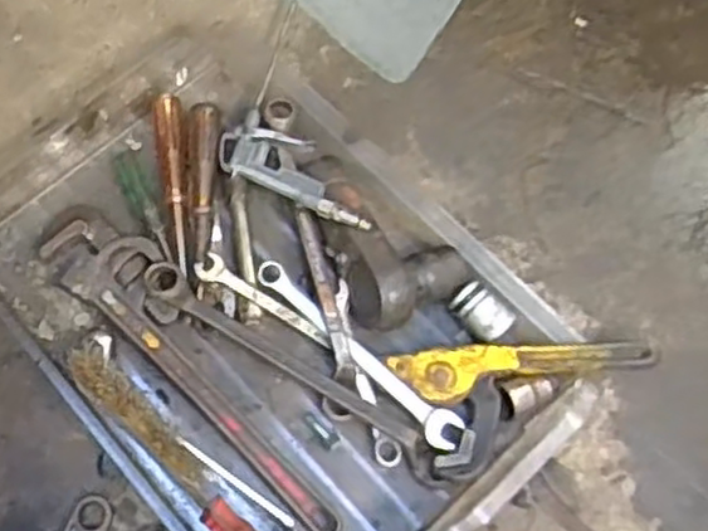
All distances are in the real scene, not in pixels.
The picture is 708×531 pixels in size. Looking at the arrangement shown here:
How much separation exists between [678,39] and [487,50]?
0.610ft

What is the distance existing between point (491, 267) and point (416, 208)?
0.254 ft

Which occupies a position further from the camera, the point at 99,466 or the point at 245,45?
the point at 245,45

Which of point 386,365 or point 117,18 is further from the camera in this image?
point 117,18

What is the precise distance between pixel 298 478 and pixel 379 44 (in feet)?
1.198

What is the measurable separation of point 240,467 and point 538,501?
225mm

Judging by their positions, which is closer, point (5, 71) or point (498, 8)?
point (5, 71)

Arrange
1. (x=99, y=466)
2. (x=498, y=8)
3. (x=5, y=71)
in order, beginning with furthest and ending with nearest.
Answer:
(x=498, y=8)
(x=5, y=71)
(x=99, y=466)

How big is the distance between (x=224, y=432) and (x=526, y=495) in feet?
0.764

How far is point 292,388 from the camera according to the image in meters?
0.716

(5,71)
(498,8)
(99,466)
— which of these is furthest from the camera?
(498,8)

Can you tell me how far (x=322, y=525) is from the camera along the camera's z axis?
0.678 m

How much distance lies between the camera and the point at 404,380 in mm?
714

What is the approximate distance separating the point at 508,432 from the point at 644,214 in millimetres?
250

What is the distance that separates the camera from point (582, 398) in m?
0.690

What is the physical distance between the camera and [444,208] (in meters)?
0.794

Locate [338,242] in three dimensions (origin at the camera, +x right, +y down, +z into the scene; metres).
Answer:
(-0.014, -0.020, 0.731)

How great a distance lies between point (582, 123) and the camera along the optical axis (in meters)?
0.851

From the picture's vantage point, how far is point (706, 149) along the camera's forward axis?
859 mm

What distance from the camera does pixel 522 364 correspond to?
723 millimetres

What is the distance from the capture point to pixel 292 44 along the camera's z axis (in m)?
0.831

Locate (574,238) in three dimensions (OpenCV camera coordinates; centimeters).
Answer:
(18.2, -2.6, 80.9)

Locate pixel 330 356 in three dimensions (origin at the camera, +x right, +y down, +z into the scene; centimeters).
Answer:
(-2.2, 7.1, 71.7)
